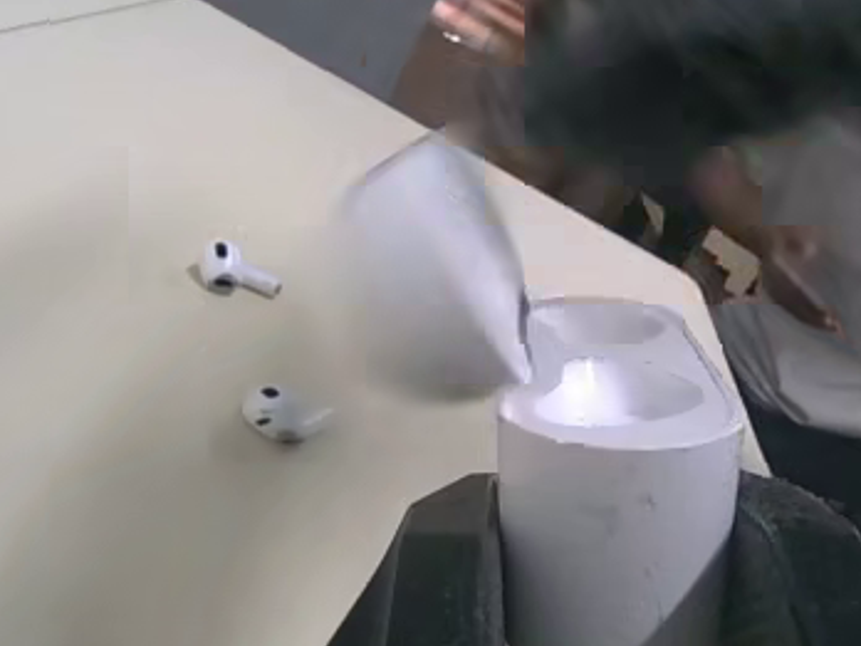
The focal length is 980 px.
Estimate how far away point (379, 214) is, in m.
0.078
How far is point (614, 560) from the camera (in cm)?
7.8
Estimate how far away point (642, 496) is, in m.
0.076
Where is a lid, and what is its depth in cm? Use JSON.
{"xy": [431, 275], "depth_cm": 7.9}
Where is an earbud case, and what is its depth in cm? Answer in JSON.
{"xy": [612, 548], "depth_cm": 7.8}
